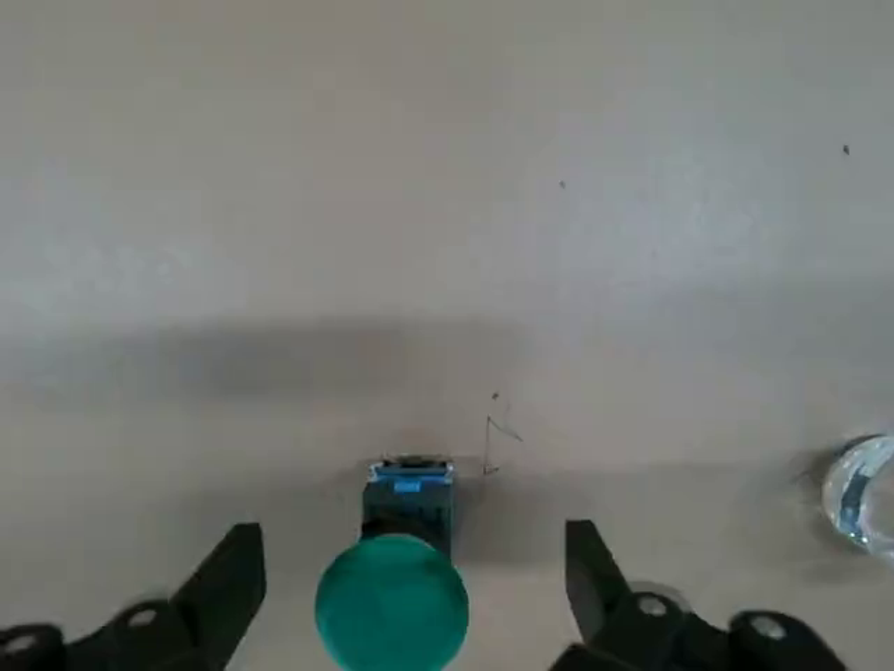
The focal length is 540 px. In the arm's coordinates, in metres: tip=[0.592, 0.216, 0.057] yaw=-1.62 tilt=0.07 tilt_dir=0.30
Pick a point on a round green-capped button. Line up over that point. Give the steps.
Round green-capped button: at (394, 601)
Spot straight below the gripper: (419, 527)
Error right in the picture ~ -0.004 m
Error up in the picture ~ -0.006 m
Picture right, in the arm's axes = (cos(yaw), sin(yaw)) = (cos(-1.62), sin(-1.62)) = (-0.049, -0.999)
Picture up, in the arm's axes = (-sin(yaw), cos(yaw)) = (0.999, -0.049)
Move = error right * picture right + error up * picture up = -0.004 * (-0.049, -0.999) + (-0.006) * (0.999, -0.049) = (-0.006, 0.004) m
Target = tip + move = (0.592, 0.216) + (-0.006, 0.004) = (0.586, 0.220) m
Length of the move = sqrt((-0.006)**2 + 0.004**2) = 0.007 m
Lined up already (within 0.02 m)? 0.007 < 0.02, so yes
